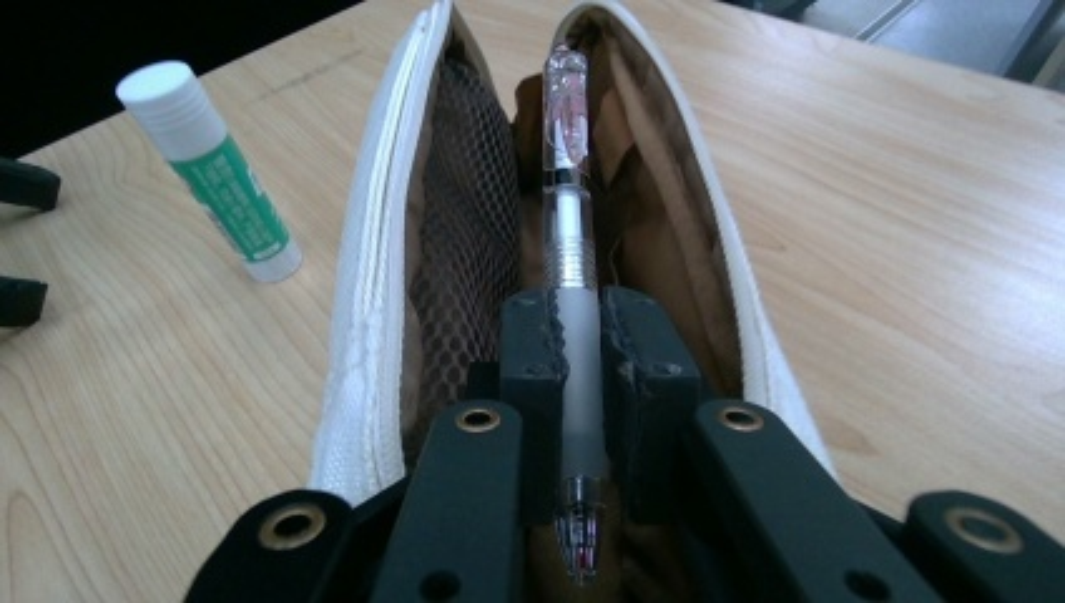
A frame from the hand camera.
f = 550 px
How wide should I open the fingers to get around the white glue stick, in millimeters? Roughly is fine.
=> For the white glue stick, the width is 24 millimeters.
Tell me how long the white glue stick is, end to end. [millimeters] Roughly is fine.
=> From one end to the other, the white glue stick is roughly 96 millimeters.
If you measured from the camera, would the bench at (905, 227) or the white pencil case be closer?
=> Between the bench and the white pencil case, the one closer to the camera is the white pencil case.
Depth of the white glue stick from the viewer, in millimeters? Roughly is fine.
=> The white glue stick has a depth from the camera of 208 millimeters.
